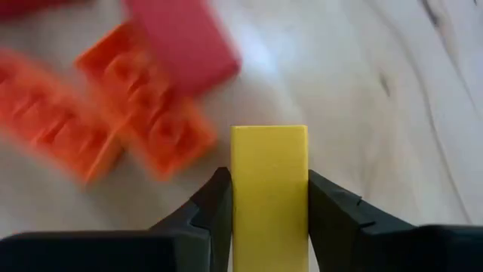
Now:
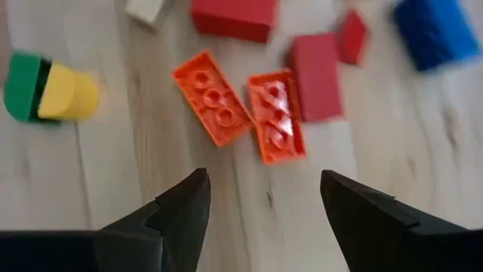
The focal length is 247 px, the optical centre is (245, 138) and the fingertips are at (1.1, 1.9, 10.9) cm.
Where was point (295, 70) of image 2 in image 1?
[141, 26]
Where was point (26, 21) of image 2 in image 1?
out of view
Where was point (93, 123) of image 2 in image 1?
out of view
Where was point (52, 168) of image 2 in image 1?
out of view
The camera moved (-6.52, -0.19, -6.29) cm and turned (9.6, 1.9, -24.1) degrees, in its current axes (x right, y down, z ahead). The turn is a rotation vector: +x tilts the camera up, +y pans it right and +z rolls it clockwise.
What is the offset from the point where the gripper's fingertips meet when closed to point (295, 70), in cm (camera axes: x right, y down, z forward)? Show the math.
Match in image 1: (141, 26)
Lens distortion: small
With the camera's turn undone = (141, 26) rotated by (-9.6, -1.9, 24.1) degrees = (183, 39)
Disparity in x = 183 − 295 = -112 px
Pixels from centre = 183 − 245 = -62 px
Depth = (focal length × move right − pixels from centre × move ahead) ÷ disparity = (247 × (-6.52) − (-62) × (-6.29)) ÷ (-112) = (-1610.44 − 389.98) ÷ (-112) = -2000.42 ÷ (-112) = 17.9 cm
Right of the camera = (x − centre x) × depth ÷ focal length = (295 − 245) × 17.9 ÷ 247 = 3.6 cm
Down from the camera = (y − centre y) × depth ÷ focal length = (70 − 138) × 17.9 ÷ 247 = -4.9 cm
Offset = (right, down, depth) − fingertips = (3.6, -4.9, 17.9) − (1.1, 1.9, 10.9) = (2.5, -6.8, 7.0) cm
If I closed now, would that point be between the fingertips? no
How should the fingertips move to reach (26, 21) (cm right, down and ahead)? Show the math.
Match in image 1: out of view, so can't triangulate
Depth ≈ 20.0 cm
Right of the camera ≈ -18.0 cm
Down from the camera ≈ -9.6 cm
Offset = (right, down, depth) − fingertips = (-18.0, -9.6, 20.0) − (1.1, 1.9, 10.9) = (-19.1, -11.5, 9.1) cm
If I closed now, would that point be between the fingertips? no
